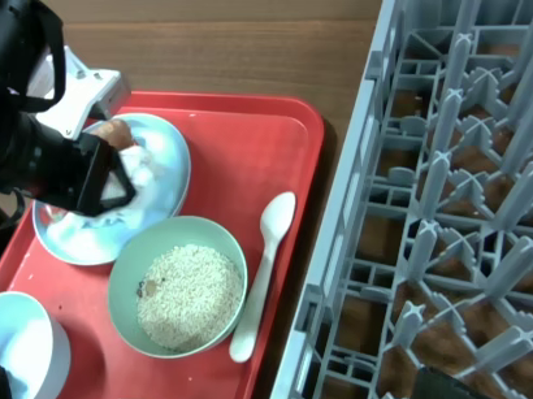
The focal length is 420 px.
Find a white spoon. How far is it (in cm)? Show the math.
Location: (276, 218)
Edge pixels: (234, 360), (284, 194)
Size in the image = √((284 − 234)² + (360 − 194)²) = 173 px
Physical size ≈ 15.2 cm
Depth = focal length × physical size ÷ size in the image = 420 × 15.2 ÷ 173 = 36.9 cm
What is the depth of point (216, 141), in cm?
44.5
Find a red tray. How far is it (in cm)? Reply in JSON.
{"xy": [254, 135], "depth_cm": 43.3}
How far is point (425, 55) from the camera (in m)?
0.396
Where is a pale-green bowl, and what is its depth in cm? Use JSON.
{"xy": [181, 231], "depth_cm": 37.5}
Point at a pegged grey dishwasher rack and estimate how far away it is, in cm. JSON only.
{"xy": [498, 63], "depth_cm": 36.7}
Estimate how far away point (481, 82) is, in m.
0.349
